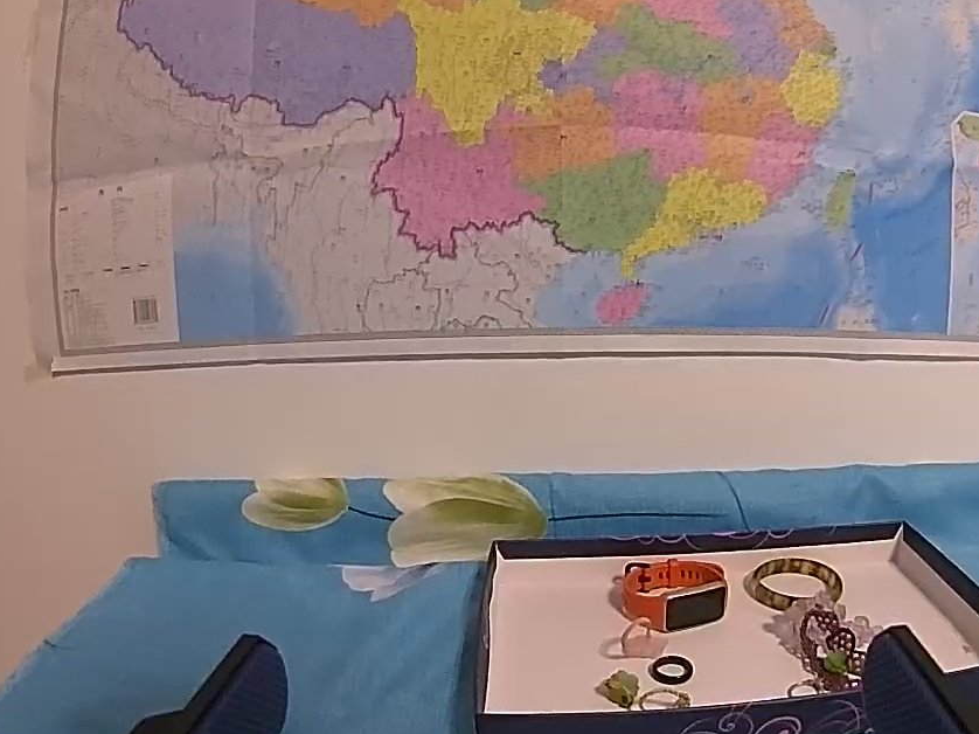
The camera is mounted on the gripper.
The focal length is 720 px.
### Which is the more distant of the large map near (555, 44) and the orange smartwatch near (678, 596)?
The large map

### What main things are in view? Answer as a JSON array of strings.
["wall map", "blue floral cloth", "shallow box", "orange smartwatch", "patterned bangle", "black ring", "pink ring", "beaded jewelry", "gripper fingers"]

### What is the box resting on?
A blue floral cloth.

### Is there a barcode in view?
Yes, there is.

